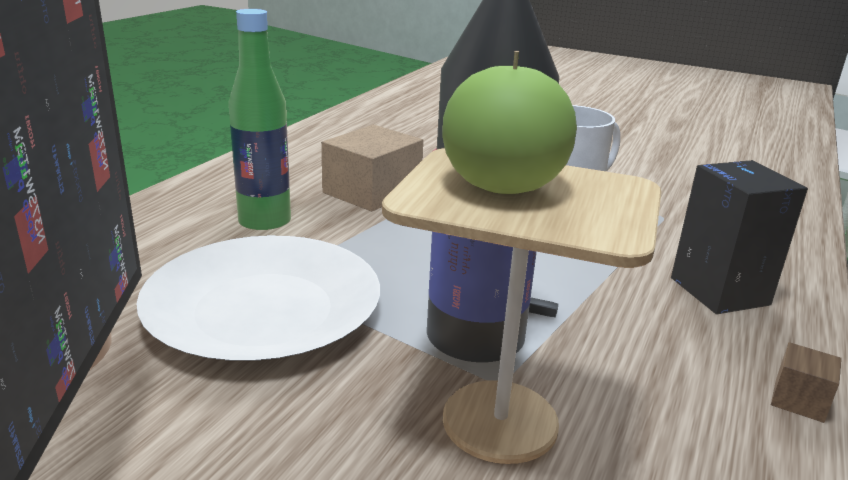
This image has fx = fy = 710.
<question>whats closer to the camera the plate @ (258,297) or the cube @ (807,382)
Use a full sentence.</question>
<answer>Looking at the plate @ (258,297) and the cube @ (807,382), what sits nearer the lens is the cube.</answer>
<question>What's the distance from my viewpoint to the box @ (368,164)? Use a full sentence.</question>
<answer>The box @ (368,164) appears at a camera distance of 32.6 inches.</answer>
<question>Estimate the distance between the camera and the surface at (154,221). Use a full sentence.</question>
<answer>Along the camera's viewing axis, the surface at (154,221) is 31.6 inches out.</answer>
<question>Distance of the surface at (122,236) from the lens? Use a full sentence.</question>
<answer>In camera coordinates, the surface at (122,236) has a depth of 17.8 inches.</answer>
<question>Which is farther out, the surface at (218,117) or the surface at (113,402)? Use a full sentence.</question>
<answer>Of the surface at (218,117) and the surface at (113,402), the one sitting further away is the surface at (218,117).</answer>
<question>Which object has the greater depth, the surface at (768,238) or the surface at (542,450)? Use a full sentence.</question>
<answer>Between the surface at (768,238) and the surface at (542,450), the object deeper in the scene is the surface at (768,238).</answer>
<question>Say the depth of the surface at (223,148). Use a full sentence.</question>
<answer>The surface at (223,148) has a depth from the camera of 125.7 inches.</answer>
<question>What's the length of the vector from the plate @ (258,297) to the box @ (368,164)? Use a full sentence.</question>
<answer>The direct distance between the plate @ (258,297) and the box @ (368,164) works out to 9.2 inches.</answer>
